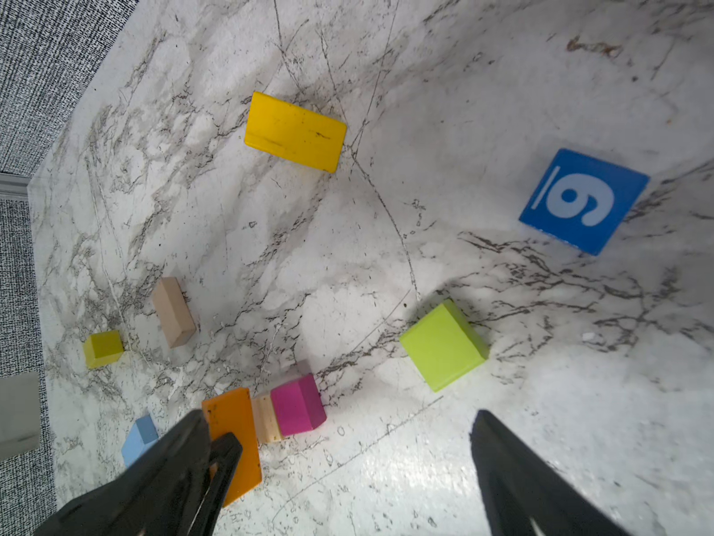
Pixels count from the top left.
Question: What's the camera's distance to the bare wood bar @ (173, 311)? In cm, please. A rough figure will do. Tell me briefly.
Answer: That's 27 cm.

Question: Tell me whether the lime green cube @ (442, 345) is closer to the camera than the light blue block @ (140, 436). Reply YES or NO.
Answer: YES

Question: Is the yellow-green cube @ (104, 347) or the yellow bar @ (296, 132) the nearer one? Tell me briefly.
Answer: The yellow bar.

Question: I'd like the distance from the camera to the surface at (356, 331). In cm, please. A rough figure will do. Tell me briefly.
Answer: Somewhere near 19 cm.

Question: Give me the depth of the surface at (333, 25). In cm, please. A rough figure will do. Tell me briefly.
Answer: Roughly 19 cm.

Question: Between the surface at (190, 387) and the surface at (384, 441), what's closest to the camera? Tell me briefly.
Answer: It looks like the surface at (384, 441) is nearer.

Question: How far off is the surface at (2, 66) from whoever took this picture? In cm, please. A rough figure will do. Tell me briefly.
Answer: About 39 cm.

